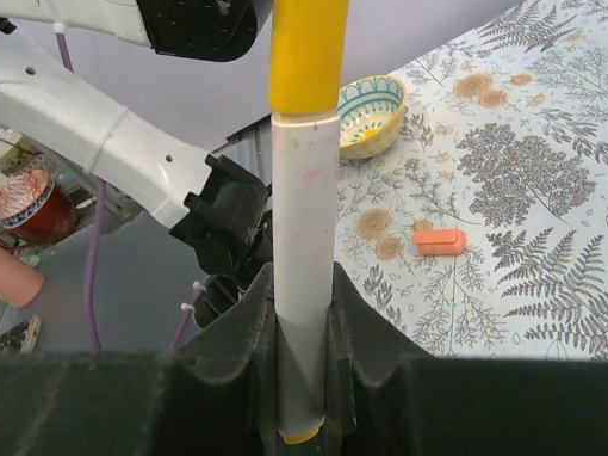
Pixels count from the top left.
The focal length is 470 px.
What's the camera's distance to the white pen at [306, 230] in inches? No need to be exact.
The camera is 4 in from the white pen at [306, 230].

delta depth pixel [438, 180] vs pixel [340, 29] in inches? No need to be exact.
By about 16 in.

Need the closer of pixel [302, 162] and pixel [423, 345] to the camera.
Closer: pixel [302, 162]

What's the depth to pixel [358, 275] in inches? No need to be exact.
It's about 18 in away.

